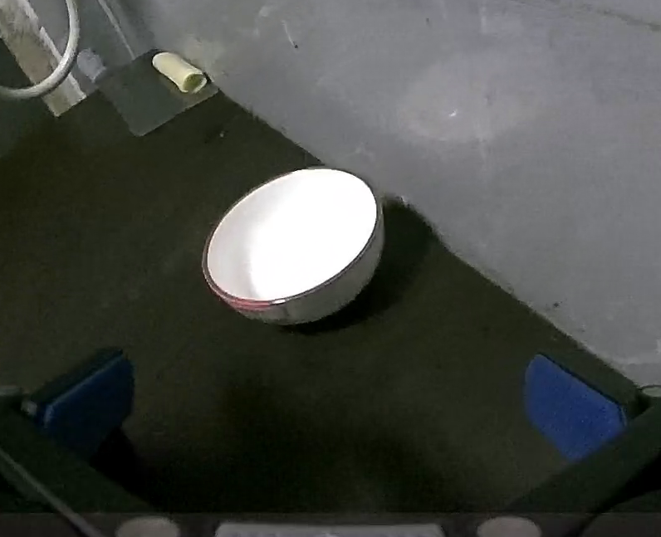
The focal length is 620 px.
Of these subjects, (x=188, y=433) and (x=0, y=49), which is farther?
(x=0, y=49)

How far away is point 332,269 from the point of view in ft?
0.847

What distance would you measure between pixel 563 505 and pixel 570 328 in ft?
0.623

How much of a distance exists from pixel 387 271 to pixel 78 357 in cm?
18.4

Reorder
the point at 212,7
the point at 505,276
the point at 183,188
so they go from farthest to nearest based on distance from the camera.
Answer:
the point at 183,188 > the point at 212,7 > the point at 505,276

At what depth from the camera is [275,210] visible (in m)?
0.299

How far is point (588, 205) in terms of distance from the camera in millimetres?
180

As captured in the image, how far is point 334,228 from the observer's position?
0.275 meters

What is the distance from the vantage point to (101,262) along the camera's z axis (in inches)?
15.31

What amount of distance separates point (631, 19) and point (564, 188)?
0.075 meters

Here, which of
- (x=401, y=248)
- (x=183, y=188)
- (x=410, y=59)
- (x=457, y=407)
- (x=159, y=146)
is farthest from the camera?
(x=159, y=146)

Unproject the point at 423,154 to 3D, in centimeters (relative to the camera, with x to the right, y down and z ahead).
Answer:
(4.0, -4.8, 25.7)

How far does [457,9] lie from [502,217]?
0.091 metres

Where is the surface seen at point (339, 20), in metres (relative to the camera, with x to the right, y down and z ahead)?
(0.004, -0.102, 0.239)

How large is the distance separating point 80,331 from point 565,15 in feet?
1.034

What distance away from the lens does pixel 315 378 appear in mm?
269

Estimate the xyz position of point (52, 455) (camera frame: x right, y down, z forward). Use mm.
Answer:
(-37, 26, 74)

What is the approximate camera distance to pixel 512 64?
0.166 metres

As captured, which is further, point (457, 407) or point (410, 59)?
point (457, 407)

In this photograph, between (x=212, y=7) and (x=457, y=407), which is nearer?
(x=457, y=407)

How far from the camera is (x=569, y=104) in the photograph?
15.6 centimetres

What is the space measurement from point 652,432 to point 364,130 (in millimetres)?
238

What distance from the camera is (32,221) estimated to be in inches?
18.30
